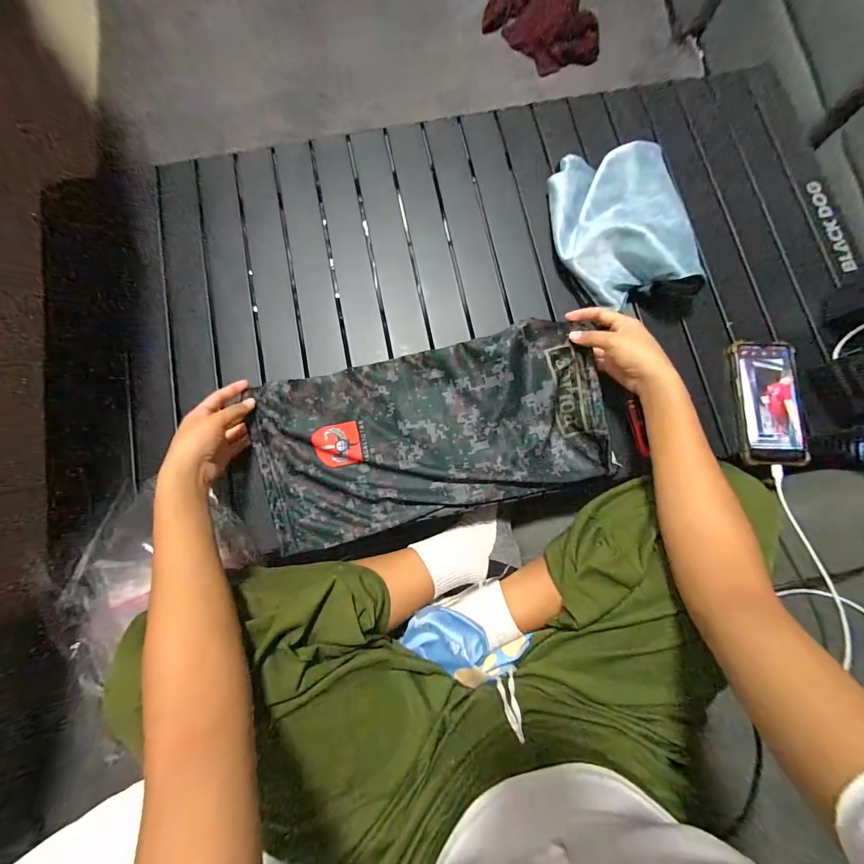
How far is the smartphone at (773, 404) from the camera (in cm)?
48.4
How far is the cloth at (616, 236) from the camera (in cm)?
49.2
